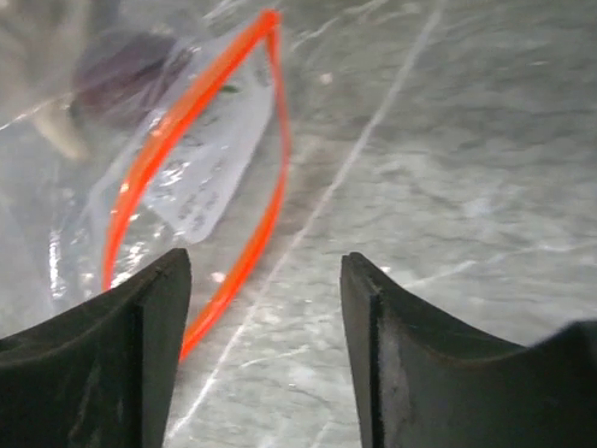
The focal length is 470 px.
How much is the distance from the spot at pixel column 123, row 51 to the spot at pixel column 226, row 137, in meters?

Roughly 0.078 m.

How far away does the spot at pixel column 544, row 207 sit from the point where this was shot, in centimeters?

Its depth is about 24.2 cm.

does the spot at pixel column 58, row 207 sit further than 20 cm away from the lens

yes

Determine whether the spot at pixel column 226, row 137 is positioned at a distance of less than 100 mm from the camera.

no

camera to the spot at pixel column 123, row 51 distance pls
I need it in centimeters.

26.2 cm.

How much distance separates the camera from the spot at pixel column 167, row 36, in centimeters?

The camera is 26.1 cm from the spot at pixel column 167, row 36.

